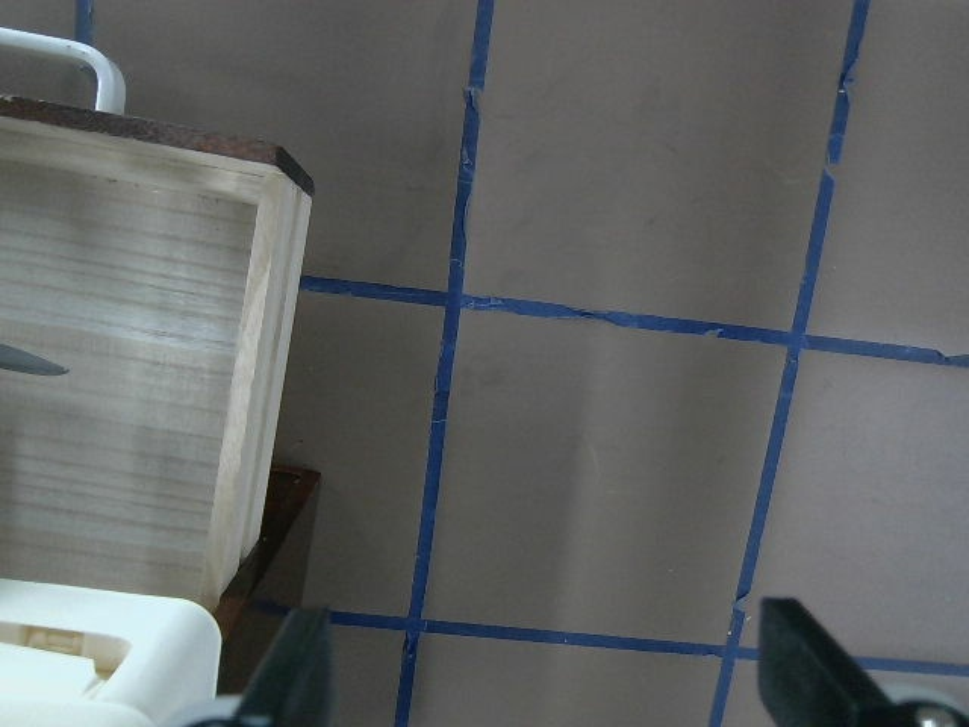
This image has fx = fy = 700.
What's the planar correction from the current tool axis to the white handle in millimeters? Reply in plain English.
Move 210mm left and 180mm up to align with the white handle.
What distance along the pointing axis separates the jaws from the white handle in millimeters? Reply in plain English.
About 166mm along the axis.
